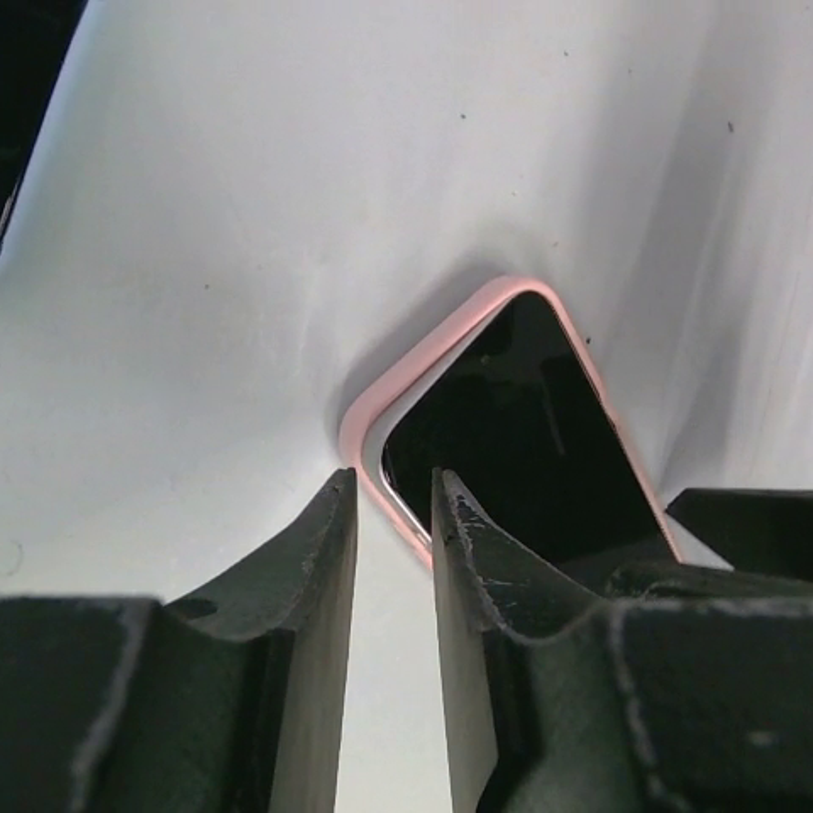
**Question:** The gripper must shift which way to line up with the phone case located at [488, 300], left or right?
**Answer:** Right.

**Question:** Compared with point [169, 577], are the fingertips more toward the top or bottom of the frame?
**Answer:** Top.

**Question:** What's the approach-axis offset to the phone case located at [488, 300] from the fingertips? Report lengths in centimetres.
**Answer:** 6.0 centimetres.

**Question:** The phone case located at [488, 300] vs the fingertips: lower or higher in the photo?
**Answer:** Higher.

